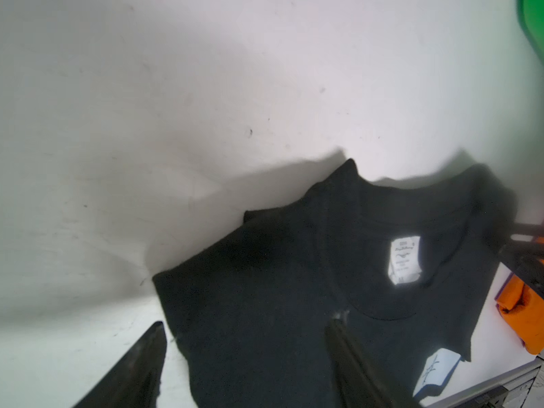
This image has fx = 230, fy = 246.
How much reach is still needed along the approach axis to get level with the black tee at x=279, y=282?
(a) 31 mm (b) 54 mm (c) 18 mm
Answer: a
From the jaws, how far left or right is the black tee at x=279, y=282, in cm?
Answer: right by 1.7 cm
